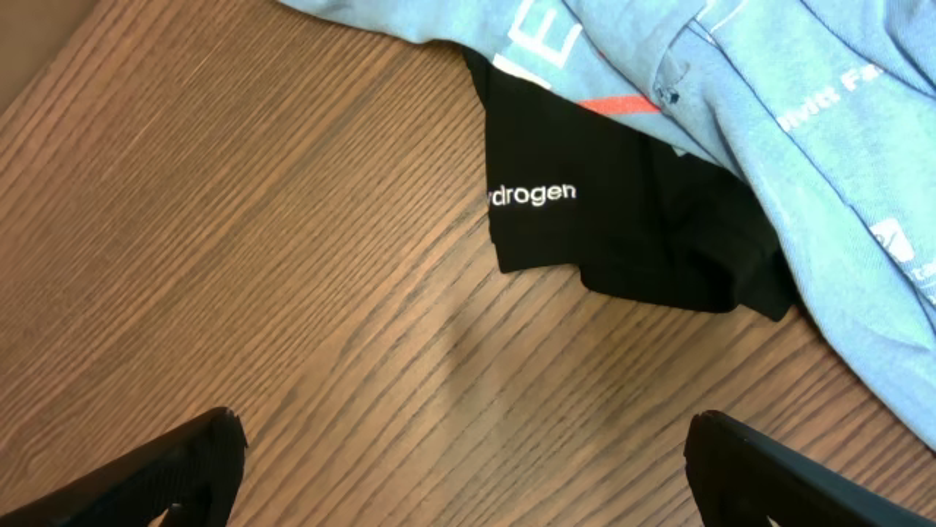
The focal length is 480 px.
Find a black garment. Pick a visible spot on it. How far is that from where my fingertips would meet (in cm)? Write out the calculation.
Where the fingertips would meet: pixel (462, 436), depth ≈ 9.5 cm
Black garment: pixel (612, 205), depth ≈ 21.5 cm
Ahead = object depth − fingertip depth = 21.5 − 9.5 = 12.0 cm
Right of the fingertips ≈ 6.7 cm
Down from the fingertips ≈ -6.0 cm
Distance = √(ahead² + right² + down²) = √(12.0² + 6.7² + (-6.0)²) = 15.0 cm
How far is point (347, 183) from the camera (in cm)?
25.1
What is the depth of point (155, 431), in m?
0.264
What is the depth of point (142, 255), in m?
0.271
